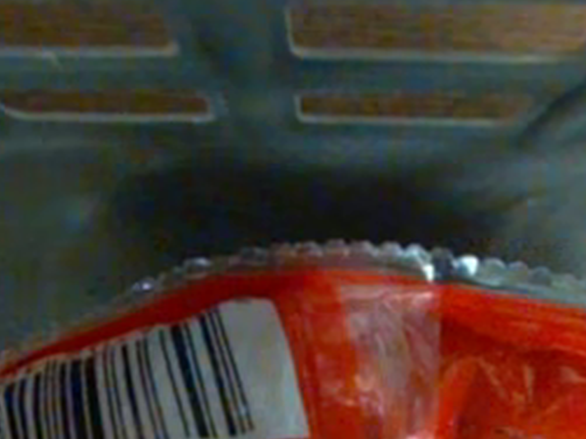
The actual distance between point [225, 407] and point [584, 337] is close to 2 inches.
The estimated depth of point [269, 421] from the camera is 3 inches.
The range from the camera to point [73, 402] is 3 inches.
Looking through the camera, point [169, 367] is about 3 inches away.
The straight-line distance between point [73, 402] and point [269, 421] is 1 inch.
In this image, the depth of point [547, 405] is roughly 4 inches.
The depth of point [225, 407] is 3 inches.
